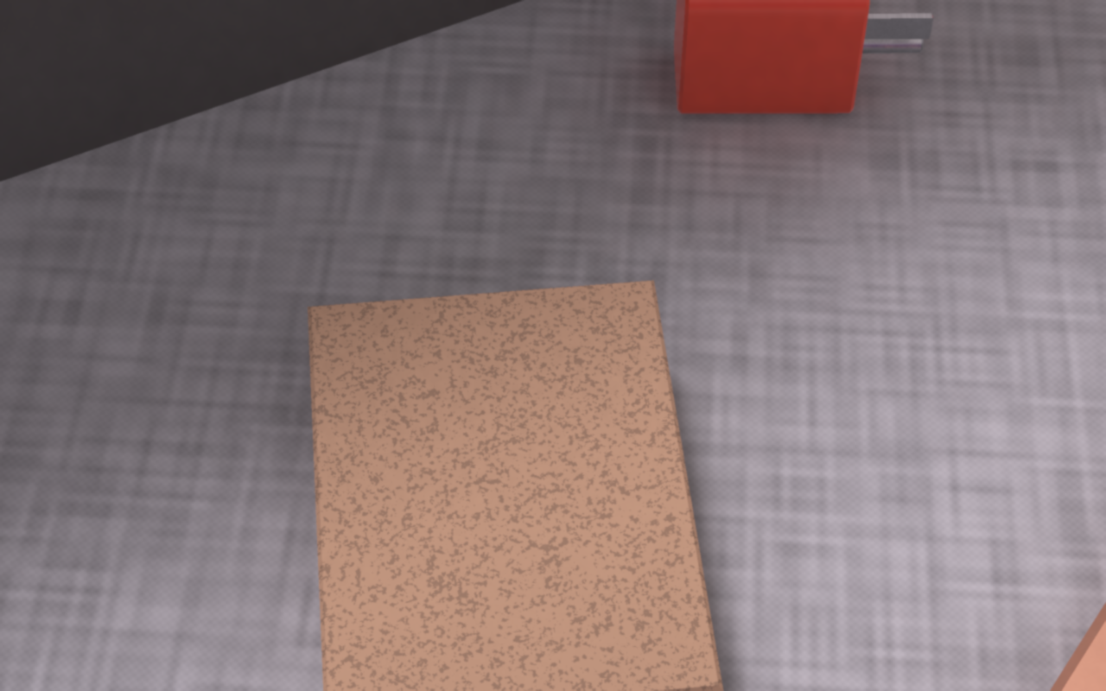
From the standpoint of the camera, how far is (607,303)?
0.432 m

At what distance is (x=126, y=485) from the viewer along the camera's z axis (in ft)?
1.427

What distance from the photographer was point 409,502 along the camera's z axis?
402mm

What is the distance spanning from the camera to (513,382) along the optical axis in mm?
420

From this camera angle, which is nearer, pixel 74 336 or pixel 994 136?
pixel 74 336

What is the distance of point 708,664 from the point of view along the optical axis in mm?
381

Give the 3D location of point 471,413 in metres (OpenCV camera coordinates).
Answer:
(-0.015, 0.013, 0.415)

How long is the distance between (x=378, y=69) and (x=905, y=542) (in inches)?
6.70

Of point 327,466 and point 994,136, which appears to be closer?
point 327,466

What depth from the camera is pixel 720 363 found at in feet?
1.490

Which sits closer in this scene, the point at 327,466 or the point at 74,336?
the point at 327,466

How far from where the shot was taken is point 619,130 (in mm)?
495

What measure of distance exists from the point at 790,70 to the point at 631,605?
0.488 feet

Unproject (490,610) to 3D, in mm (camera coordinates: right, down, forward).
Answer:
(-11, 47, 388)

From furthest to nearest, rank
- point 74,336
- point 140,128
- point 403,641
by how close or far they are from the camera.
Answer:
point 140,128
point 74,336
point 403,641

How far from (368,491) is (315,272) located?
0.262 feet

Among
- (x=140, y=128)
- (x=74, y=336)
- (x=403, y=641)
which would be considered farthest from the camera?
(x=140, y=128)

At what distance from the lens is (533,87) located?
0.504m

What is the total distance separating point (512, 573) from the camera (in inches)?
15.47

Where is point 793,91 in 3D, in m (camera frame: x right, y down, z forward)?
(0.054, -0.057, 0.490)

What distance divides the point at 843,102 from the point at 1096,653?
0.490ft

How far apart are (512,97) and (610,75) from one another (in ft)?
0.077

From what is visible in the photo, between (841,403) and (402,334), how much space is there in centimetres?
9.2
